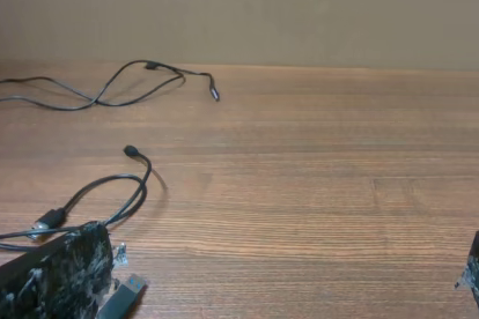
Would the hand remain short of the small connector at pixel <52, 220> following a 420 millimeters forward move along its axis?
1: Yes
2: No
2
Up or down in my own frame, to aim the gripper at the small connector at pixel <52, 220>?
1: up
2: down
2
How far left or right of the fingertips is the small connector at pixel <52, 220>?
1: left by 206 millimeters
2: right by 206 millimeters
1
